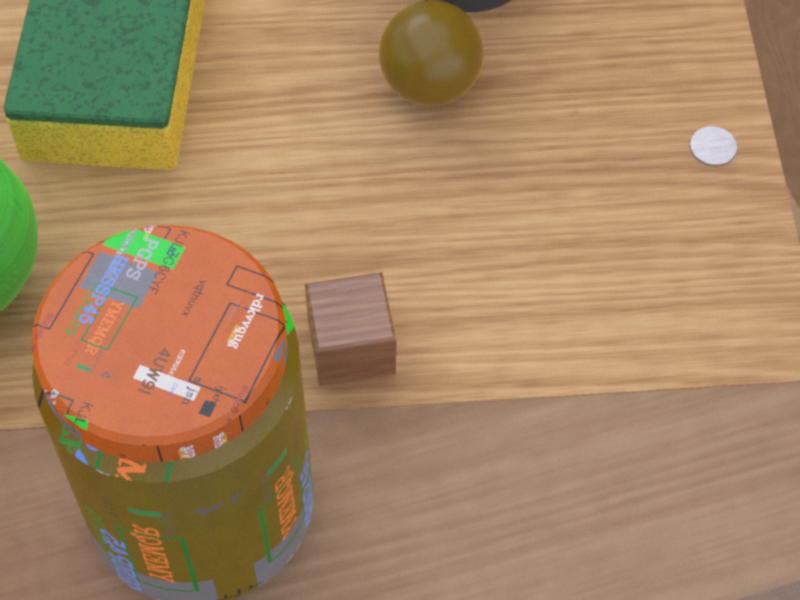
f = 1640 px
Work out how far the ball at (431, 53) is from the camera's viewpoint. Roughly is fine. Write numbers in words. -> six hundred forty-eight millimetres
How far away from the viewer does the jar at (177, 410) sit? Roughly is fine. Write numbers in words. -> four hundred sixty-six millimetres
need distance the cube at (351, 329) to the ball at (431, 53)
Roughly is fine. Write numbers in words. -> one hundred twenty-four millimetres
Which of the two, the point at (31, 45) or the point at (306, 465), is further from the camera? -> the point at (31, 45)
what depth is the coin at (713, 146) at
Roughly is fine. Write numbers in words. -> six hundred seventy millimetres
Compute the depth of the point at (382, 54) in camera coordinates. Roughly is fine. Write numbers in words. -> six hundred sixty-one millimetres
The point at (227, 295) is it farther from camera than the point at (322, 328)? -> no
